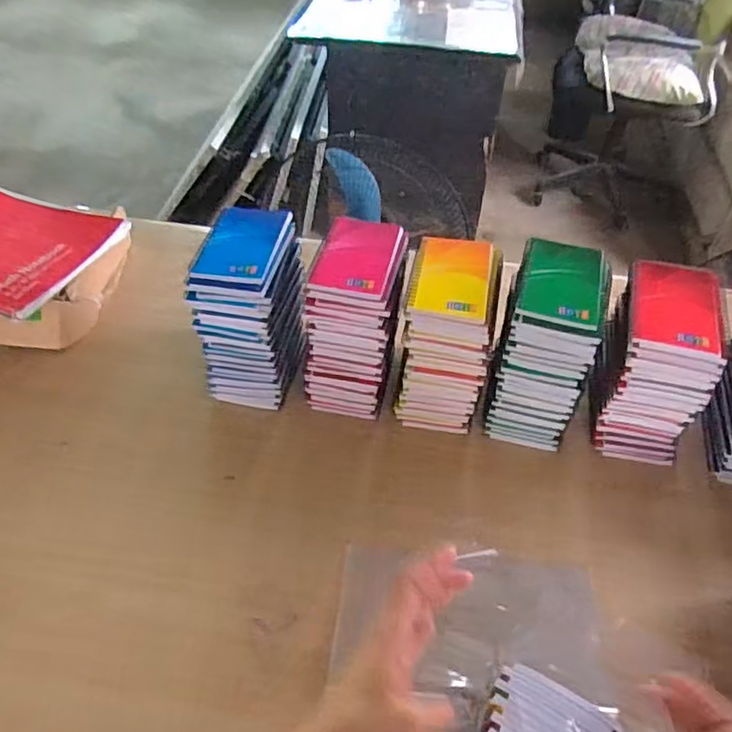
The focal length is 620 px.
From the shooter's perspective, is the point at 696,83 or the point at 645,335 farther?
the point at 696,83

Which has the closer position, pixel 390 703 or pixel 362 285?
pixel 390 703

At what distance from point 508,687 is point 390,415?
0.391 m

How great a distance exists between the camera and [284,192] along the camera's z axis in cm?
266.2

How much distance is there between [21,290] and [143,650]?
49.2 cm

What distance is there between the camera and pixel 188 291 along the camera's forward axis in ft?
2.267

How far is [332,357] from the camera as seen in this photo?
73.4 centimetres

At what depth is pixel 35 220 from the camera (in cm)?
96.1

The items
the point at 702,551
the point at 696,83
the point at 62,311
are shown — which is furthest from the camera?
the point at 696,83

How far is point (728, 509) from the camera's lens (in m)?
0.702

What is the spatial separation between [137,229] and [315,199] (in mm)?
1798

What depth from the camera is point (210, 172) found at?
2.640 metres

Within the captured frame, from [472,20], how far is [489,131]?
46.8 centimetres

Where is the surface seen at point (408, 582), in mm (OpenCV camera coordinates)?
(28, 143, 409)

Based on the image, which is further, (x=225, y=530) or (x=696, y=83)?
(x=696, y=83)

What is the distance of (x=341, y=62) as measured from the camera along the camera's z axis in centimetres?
216.2

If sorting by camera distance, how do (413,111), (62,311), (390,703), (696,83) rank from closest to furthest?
(390,703) < (62,311) < (413,111) < (696,83)

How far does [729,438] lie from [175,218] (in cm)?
245.2

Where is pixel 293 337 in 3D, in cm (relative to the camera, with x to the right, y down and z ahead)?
(-9.3, -3.6, 79.1)

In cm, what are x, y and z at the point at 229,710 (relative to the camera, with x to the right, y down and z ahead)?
(-12.5, 31.5, 56.6)

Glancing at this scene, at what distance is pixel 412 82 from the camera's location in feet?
7.023

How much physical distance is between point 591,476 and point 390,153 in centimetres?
179.9

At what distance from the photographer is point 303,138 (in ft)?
8.356
